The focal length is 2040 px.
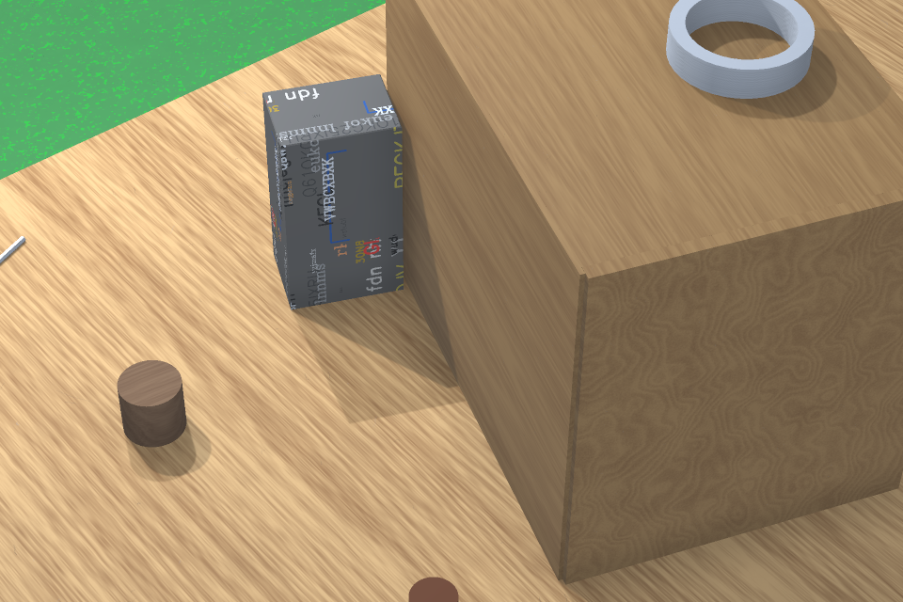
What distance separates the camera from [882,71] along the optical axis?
1.861 m

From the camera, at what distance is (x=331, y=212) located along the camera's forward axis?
61.74 inches

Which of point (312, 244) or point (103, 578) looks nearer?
point (103, 578)

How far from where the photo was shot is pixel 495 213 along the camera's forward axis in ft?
4.490

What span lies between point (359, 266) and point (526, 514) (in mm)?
263

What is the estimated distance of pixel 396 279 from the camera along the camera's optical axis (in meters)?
1.636

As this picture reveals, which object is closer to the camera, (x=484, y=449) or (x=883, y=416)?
(x=883, y=416)

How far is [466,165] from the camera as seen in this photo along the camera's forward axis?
140.8cm

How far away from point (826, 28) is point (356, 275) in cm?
42.8

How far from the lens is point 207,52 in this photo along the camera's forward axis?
3344 mm

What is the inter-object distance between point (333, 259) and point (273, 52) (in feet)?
5.888

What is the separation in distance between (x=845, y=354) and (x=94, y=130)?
2028mm

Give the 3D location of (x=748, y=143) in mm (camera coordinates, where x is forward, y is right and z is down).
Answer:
(1322, 192, -102)

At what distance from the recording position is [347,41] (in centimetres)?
188.5

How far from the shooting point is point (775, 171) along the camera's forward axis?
130.1 centimetres

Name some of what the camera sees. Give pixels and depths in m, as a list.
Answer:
- box [335, 190]: 1.554 m

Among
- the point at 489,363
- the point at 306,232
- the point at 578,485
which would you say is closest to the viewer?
the point at 578,485

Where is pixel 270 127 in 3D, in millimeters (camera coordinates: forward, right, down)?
(1548, -137, -132)
